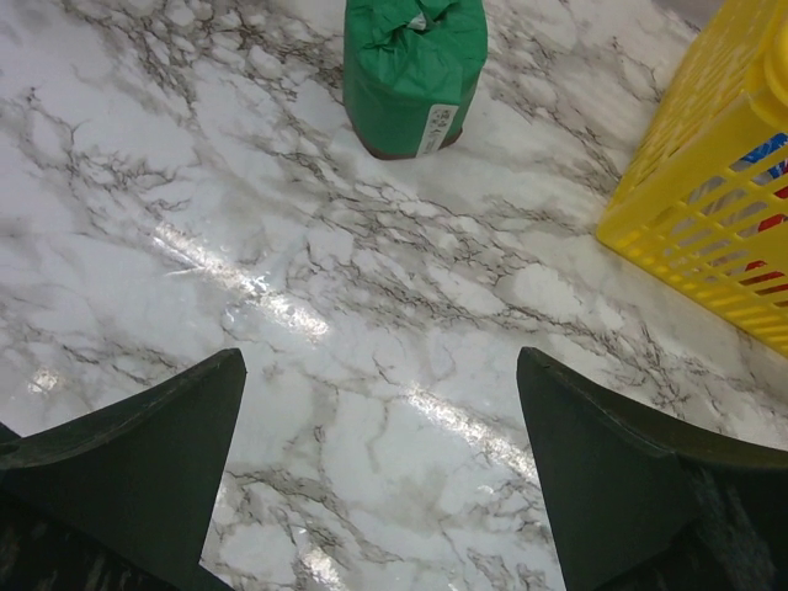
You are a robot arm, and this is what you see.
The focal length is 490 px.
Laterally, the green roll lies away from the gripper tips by 2.0 centimeters to the right.
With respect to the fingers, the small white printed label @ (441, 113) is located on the right.
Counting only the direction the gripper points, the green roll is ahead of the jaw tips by 25.9 centimeters.
